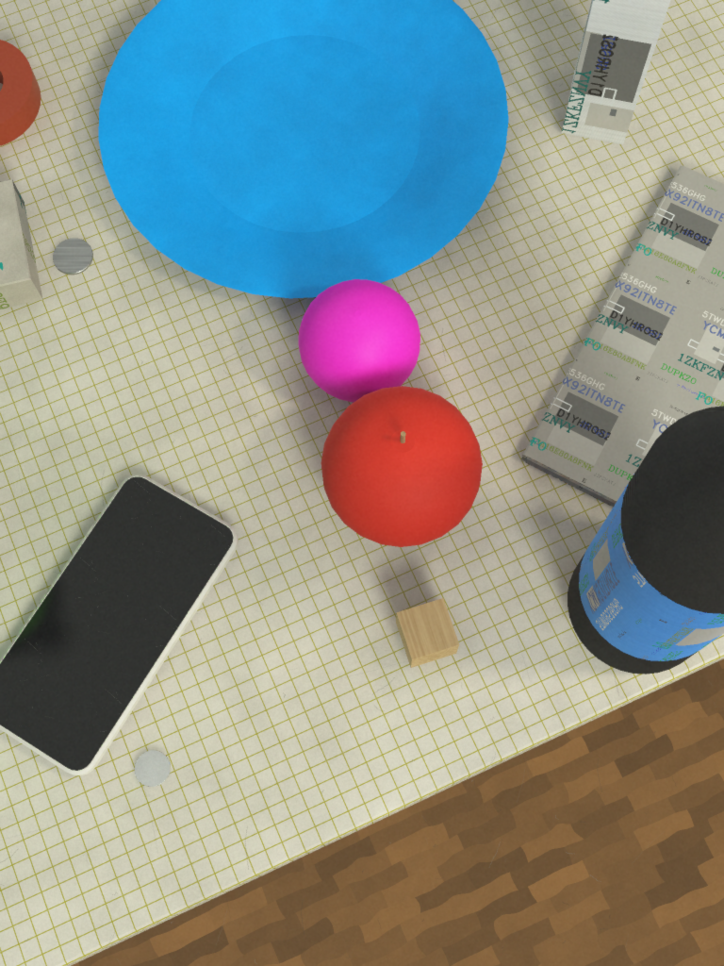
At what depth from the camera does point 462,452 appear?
0.590 meters

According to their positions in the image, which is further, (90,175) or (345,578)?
(90,175)

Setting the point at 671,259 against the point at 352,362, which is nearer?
the point at 352,362

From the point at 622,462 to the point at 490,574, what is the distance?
0.312 ft

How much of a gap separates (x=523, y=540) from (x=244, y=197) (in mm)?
265

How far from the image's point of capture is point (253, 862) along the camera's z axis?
0.594m

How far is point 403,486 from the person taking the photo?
1.899 feet

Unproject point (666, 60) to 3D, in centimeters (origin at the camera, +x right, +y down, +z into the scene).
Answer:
(19.0, -26.4, 74.0)

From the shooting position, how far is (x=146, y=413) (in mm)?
671

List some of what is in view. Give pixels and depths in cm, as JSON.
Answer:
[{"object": "coin", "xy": [152, 768], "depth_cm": 60.7}]

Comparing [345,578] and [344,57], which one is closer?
[345,578]

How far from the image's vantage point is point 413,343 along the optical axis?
0.630 m

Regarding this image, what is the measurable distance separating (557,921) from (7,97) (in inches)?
42.77

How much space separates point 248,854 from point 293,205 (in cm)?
37.0

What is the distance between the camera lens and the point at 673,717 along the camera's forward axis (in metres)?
1.447

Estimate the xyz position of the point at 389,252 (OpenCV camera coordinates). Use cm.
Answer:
(1.6, -13.3, 68.4)

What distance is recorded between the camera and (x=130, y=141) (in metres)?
0.710

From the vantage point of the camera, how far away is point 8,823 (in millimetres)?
602
